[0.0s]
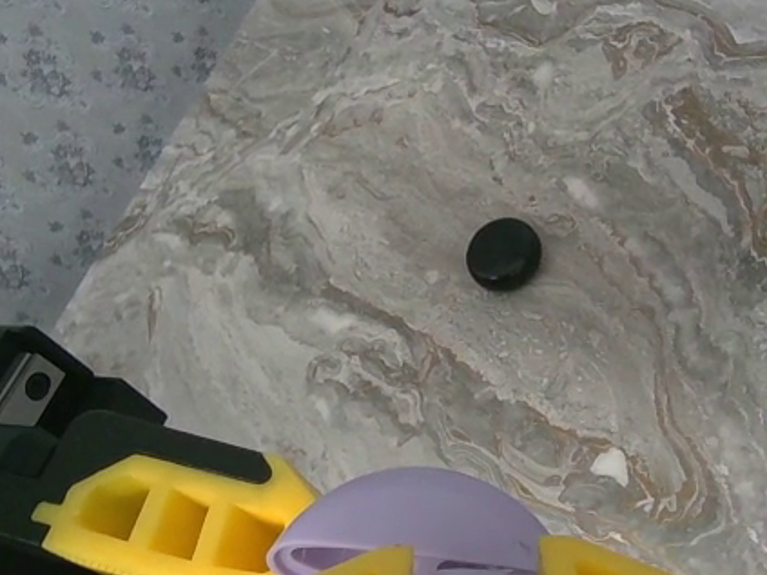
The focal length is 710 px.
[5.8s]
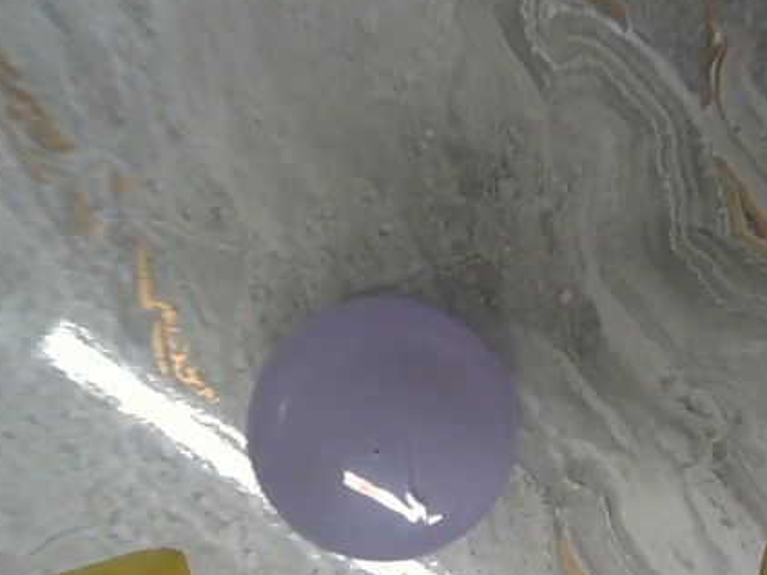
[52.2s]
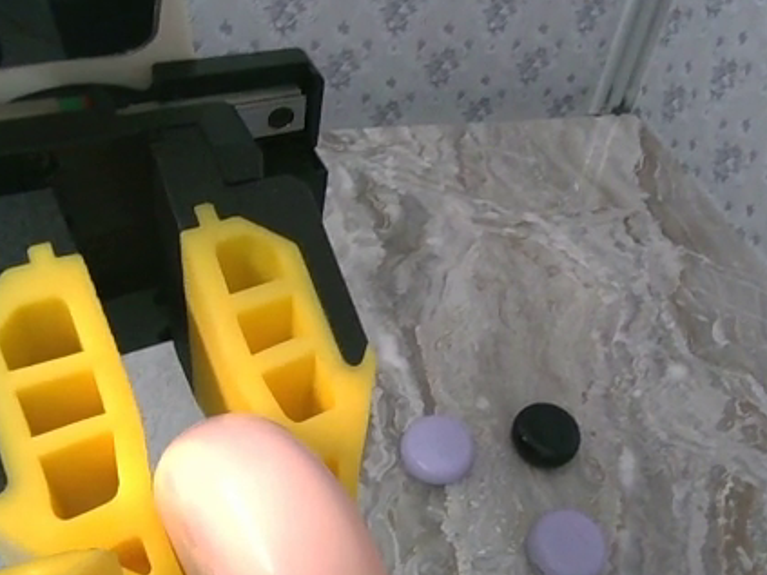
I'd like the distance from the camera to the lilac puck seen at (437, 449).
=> Roughly 47.4 cm.
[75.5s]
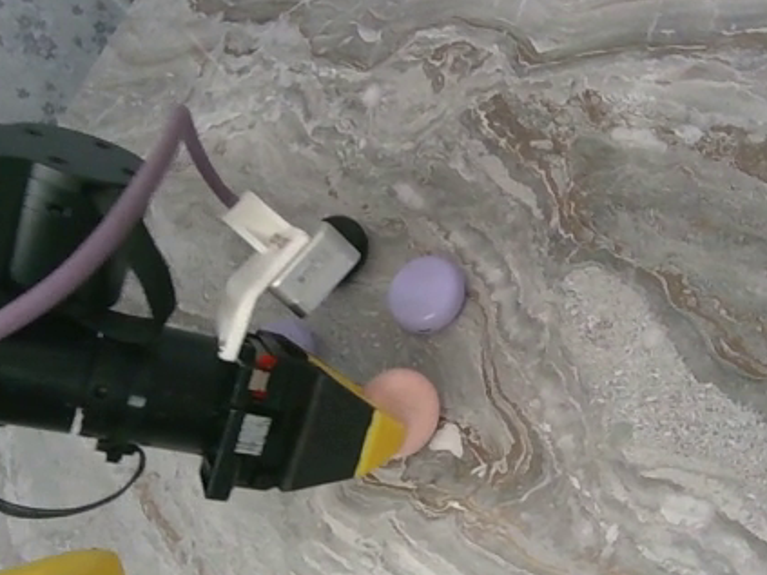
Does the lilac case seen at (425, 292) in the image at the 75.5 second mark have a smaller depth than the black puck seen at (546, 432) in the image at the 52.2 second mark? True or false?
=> True.
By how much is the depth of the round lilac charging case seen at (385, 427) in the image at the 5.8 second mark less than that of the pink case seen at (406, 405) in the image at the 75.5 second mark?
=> 26.4 cm.
